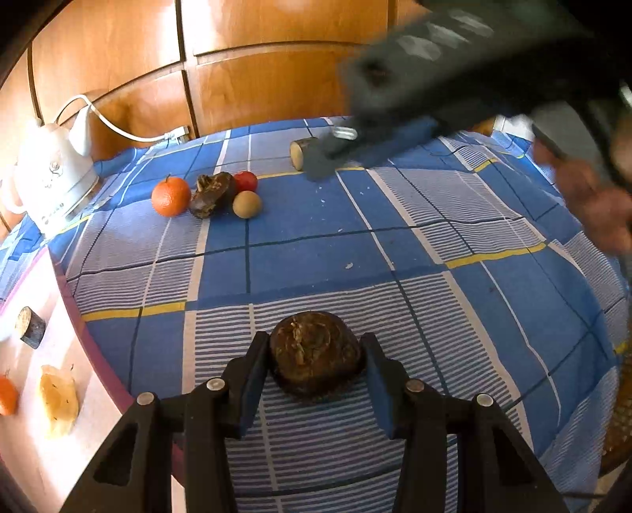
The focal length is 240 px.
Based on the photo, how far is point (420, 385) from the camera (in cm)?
7.3

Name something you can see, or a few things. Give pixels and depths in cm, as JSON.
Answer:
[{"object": "tomato", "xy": [246, 182], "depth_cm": 20.5}, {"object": "checked cloth", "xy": [395, 237], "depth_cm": 18.2}, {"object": "kiwi", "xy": [247, 204], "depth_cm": 18.7}, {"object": "brown fruit", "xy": [315, 353], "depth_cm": 9.8}]

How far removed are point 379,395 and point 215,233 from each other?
167 mm

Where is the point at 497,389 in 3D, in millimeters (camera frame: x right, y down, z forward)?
(105, 66, 99)

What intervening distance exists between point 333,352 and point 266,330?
4.7 centimetres

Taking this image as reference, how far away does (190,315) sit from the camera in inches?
5.25

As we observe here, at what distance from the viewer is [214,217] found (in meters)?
0.197

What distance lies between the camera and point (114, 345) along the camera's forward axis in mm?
114

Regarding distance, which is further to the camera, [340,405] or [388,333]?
[388,333]

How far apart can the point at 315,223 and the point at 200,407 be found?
0.159 metres

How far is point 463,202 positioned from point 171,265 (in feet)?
0.945

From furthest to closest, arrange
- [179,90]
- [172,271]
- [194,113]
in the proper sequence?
[194,113]
[179,90]
[172,271]

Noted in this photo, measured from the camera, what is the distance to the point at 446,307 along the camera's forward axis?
0.139 meters

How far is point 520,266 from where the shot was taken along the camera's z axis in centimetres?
16.1

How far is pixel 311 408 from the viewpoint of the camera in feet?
0.333

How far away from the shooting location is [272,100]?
0.367 m

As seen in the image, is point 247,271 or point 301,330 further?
point 247,271

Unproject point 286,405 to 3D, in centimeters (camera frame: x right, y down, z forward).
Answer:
(-1.3, 6.1, 10.2)
